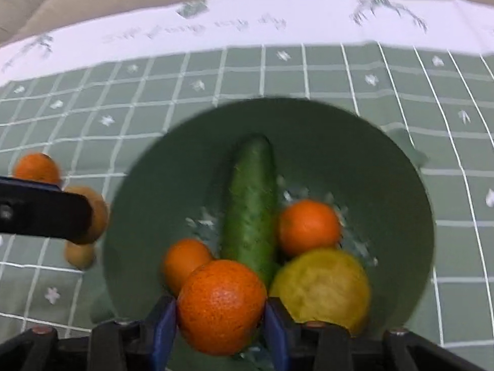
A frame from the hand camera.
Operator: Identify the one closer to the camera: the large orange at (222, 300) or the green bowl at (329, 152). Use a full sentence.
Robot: Comparing the large orange at (222, 300) and the green bowl at (329, 152), the smaller distance from the camera belongs to the large orange.
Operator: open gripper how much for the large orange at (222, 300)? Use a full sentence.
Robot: The width of the large orange at (222, 300) is 3.1 cm.
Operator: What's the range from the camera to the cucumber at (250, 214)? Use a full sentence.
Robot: The cucumber at (250, 214) is at a depth of 24.2 cm.
